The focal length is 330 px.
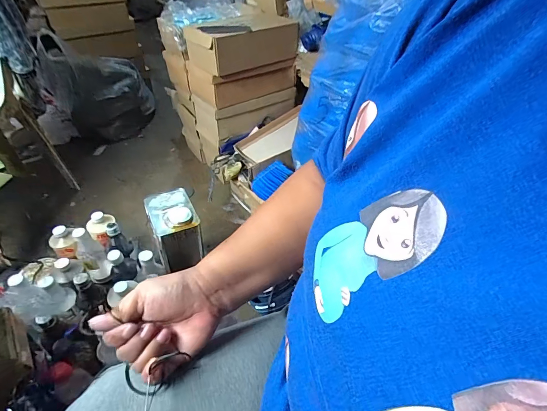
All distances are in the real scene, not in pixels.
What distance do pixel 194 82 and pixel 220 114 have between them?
5.44 inches

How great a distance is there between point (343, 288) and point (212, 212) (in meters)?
0.970

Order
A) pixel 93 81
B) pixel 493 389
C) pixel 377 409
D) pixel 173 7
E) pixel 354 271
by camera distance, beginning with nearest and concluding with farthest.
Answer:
1. pixel 493 389
2. pixel 377 409
3. pixel 354 271
4. pixel 173 7
5. pixel 93 81

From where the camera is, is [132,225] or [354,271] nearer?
[354,271]

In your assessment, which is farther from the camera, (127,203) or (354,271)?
(127,203)

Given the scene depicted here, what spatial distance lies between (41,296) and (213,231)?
0.485 metres

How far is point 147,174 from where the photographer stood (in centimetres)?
129.2

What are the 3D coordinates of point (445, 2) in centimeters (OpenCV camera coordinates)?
(9.2, -10.8, 18.2)

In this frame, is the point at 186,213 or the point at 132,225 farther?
the point at 132,225

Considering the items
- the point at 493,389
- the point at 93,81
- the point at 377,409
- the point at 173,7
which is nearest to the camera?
the point at 493,389

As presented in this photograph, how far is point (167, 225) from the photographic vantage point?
772mm

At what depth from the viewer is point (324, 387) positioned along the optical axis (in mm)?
185

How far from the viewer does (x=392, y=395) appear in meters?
0.142

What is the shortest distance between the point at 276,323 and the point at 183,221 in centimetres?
47.9

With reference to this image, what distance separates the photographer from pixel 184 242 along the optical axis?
90.9cm

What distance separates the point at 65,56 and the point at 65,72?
0.224ft

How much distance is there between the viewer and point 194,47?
929mm

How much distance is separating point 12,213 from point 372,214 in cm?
124.0

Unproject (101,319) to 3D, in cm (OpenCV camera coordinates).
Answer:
(-16.4, 10.9, 30.7)

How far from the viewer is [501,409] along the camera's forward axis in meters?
0.113

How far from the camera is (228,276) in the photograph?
1.074 feet

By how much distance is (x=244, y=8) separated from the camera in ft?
3.815

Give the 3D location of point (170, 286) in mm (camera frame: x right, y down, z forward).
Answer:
(-98, 77, 309)
